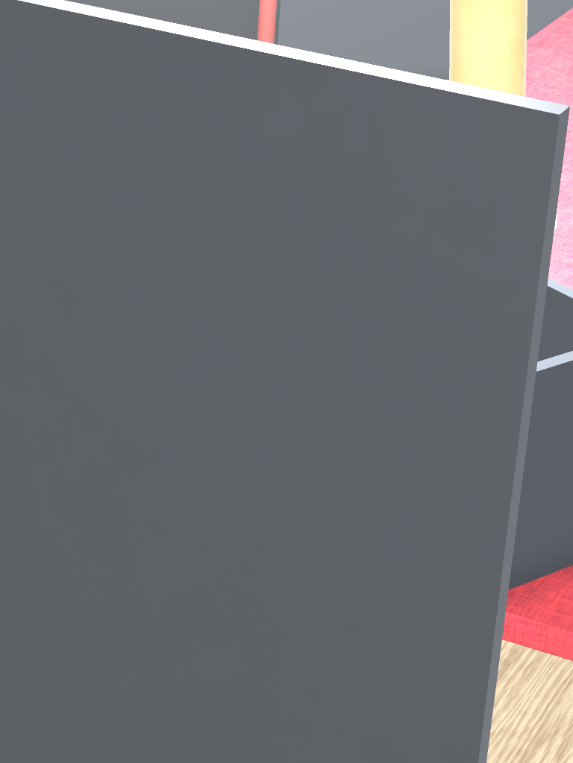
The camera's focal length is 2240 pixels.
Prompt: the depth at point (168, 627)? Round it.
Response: 6 feet

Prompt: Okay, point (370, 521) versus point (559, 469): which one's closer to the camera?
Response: point (370, 521)

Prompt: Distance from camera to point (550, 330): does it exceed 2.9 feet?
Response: yes

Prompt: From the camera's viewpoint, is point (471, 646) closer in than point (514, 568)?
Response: yes

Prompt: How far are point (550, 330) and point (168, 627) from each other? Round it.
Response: 2 feet

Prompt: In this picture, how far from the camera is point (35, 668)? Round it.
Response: 6 feet

